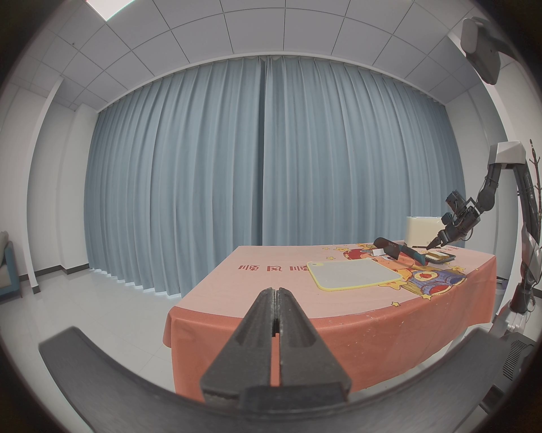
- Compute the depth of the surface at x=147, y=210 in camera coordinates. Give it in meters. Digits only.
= 1.31
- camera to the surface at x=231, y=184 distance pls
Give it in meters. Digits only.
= 1.26
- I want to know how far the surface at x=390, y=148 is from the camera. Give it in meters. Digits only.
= 1.19
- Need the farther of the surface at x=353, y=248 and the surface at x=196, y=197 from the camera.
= surface at x=196, y=197
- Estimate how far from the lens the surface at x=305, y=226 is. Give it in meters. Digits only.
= 1.28
